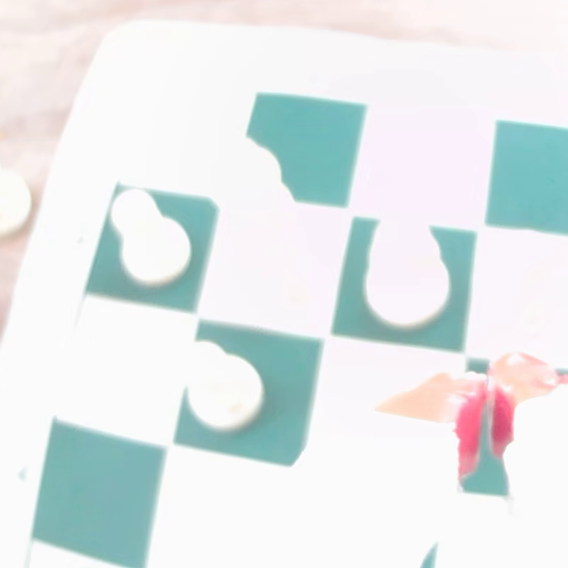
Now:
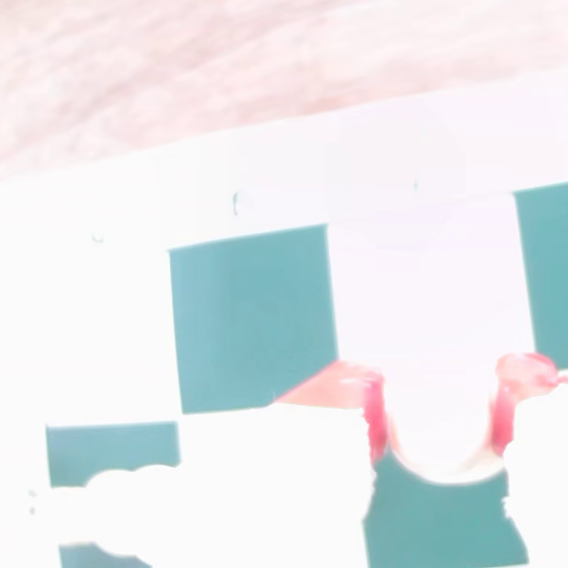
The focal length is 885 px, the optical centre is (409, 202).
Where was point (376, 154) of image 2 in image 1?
[412, 74]
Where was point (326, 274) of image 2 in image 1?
[357, 132]
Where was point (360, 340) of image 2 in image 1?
[367, 176]
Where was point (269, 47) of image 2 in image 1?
out of view
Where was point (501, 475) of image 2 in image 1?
[436, 278]
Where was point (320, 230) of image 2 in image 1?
[361, 110]
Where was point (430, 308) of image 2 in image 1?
[419, 169]
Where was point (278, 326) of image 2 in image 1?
[315, 155]
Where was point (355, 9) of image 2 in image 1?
out of view
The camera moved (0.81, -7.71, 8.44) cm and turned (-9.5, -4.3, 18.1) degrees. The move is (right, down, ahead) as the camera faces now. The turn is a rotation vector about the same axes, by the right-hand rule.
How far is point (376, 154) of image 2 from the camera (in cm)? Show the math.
Match in image 1: (412, 74)
Lens distortion: small
Without the rotation = (412, 74) rotated by (9.5, 4.3, -18.1) degrees = (414, -84)
Disparity in y = -84 - 154 = -238 px
Pixels from centre = -84 - 202 = -286 px
Depth = (focal length * move down - pixels from centre * move ahead) / disparity = (885 * (-7.71) - (-286) * 8.44) / (-238) = (-6823.35 - (-2413.84)) / (-238) = -4409.51 / (-238) = 18.5 cm
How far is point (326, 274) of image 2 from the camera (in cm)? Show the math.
Match in image 1: (357, 132)
Lens distortion: small
Without the rotation = (357, 132) rotated by (9.5, 4.3, -18.1) degrees = (379, -6)
Disparity in y = -6 - 274 = -280 px
Pixels from centre = -6 - 202 = -208 px
Depth = (focal length * move down - pixels from centre * move ahead) / disparity = (885 * (-7.71) - (-208) * 8.44) / (-280) = (-6823.35 - (-1755.52)) / (-280) = -5067.83 / (-280) = 18.1 cm
